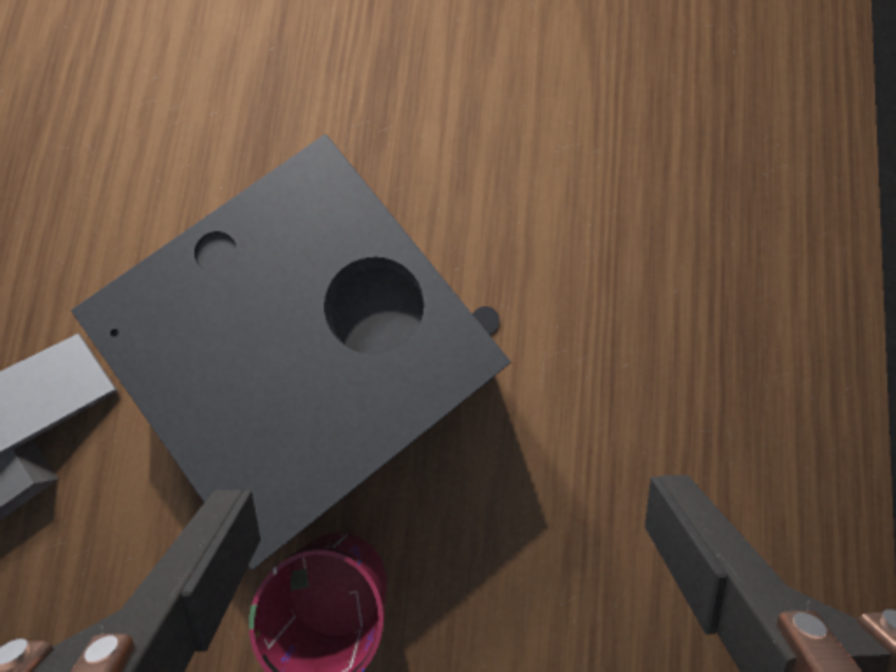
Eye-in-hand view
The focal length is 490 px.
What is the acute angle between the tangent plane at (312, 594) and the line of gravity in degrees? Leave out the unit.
90
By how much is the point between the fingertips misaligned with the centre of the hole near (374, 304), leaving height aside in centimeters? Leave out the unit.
9.2
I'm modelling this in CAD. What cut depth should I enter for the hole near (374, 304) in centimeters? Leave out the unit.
2.2
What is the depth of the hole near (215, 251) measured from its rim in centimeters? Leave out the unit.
0.3
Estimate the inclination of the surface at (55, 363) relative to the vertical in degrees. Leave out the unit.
72
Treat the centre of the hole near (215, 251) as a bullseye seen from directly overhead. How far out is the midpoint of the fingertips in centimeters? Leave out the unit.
17.0
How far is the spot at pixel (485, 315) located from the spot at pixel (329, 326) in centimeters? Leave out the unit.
11.9
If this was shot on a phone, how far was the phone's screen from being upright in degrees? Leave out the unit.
81
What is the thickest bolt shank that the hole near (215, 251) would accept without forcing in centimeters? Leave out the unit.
2.4
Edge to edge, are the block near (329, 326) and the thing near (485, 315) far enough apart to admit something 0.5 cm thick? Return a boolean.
True
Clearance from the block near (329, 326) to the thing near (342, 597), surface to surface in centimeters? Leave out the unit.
0.7
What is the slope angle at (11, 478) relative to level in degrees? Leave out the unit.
0
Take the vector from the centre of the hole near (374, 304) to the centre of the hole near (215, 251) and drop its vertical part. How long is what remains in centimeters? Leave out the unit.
9.3
